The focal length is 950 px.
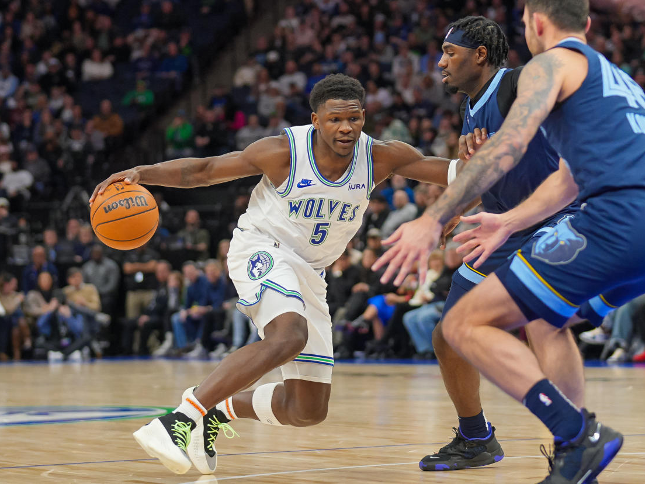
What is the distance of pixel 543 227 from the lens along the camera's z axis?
4.24 metres

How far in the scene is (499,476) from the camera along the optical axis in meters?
4.12

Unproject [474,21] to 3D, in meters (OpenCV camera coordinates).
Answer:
(0.73, -1.06, 4.59)

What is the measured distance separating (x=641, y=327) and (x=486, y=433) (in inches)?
302

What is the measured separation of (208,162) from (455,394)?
169 cm

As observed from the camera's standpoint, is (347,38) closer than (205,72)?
Yes

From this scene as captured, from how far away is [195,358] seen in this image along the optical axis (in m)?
14.5

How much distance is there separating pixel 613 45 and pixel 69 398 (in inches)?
391

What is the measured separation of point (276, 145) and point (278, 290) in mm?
777

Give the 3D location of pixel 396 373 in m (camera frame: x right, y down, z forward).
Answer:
(0.83, 1.48, 10.70)

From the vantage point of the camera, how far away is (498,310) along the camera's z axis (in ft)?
10.8

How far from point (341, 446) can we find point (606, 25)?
11.7 meters

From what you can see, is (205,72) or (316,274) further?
(205,72)

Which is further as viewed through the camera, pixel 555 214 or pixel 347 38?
pixel 347 38

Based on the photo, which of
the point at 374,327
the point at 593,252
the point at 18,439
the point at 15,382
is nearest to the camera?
the point at 593,252

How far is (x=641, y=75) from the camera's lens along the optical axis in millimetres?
12908

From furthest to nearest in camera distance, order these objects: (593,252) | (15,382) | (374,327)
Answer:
(374,327), (15,382), (593,252)

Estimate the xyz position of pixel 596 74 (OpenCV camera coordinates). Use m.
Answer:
(0.95, -0.58, 3.30)

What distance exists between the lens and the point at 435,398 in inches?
301

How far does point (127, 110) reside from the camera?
2049cm

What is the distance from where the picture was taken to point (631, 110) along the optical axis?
3305mm

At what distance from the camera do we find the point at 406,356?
13176 mm

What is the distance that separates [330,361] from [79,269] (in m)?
11.2
